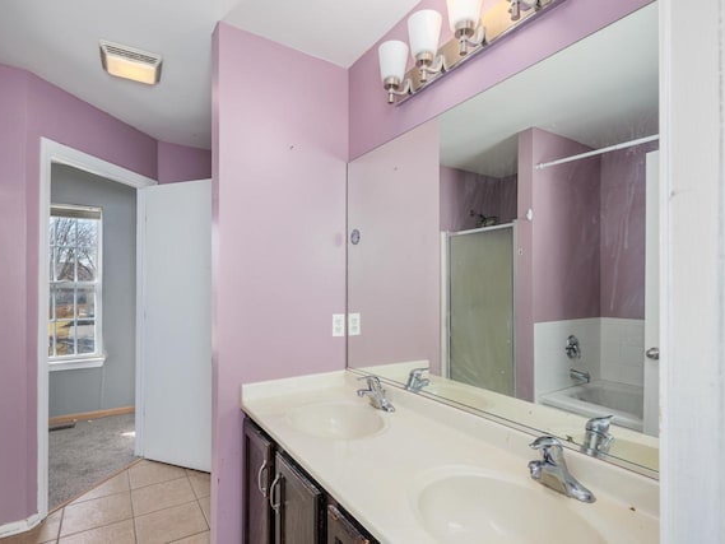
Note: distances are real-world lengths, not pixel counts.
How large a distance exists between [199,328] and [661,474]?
2611mm

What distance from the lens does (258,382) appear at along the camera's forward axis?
5.62ft

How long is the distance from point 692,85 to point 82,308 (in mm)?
4381

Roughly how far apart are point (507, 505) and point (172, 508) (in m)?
2.03

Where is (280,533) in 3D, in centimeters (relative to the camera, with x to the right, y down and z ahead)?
(-28, 87, 129)

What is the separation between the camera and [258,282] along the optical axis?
5.66 feet

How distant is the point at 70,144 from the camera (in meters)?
2.27

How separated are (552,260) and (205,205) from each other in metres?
2.17

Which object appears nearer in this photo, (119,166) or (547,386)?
(547,386)

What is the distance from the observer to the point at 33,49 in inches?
72.0

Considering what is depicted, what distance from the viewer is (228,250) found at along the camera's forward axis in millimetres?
1653

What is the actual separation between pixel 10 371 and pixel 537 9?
278 cm

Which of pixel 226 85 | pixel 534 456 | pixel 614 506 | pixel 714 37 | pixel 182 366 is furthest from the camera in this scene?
pixel 182 366

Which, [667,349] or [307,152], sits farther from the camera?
[307,152]

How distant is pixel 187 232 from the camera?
103 inches

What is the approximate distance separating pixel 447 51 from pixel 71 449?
3632 mm

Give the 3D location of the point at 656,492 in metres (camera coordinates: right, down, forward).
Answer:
(0.64, 0.48, 0.86)

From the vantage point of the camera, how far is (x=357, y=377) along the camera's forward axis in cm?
187

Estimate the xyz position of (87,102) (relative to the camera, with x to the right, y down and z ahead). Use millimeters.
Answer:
(-1727, -1062, 2379)

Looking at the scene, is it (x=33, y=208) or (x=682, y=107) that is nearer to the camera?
(x=682, y=107)

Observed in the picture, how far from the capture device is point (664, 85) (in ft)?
1.21

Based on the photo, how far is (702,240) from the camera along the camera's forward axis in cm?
33

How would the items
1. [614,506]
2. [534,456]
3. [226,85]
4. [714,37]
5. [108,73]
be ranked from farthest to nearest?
[108,73], [226,85], [534,456], [614,506], [714,37]
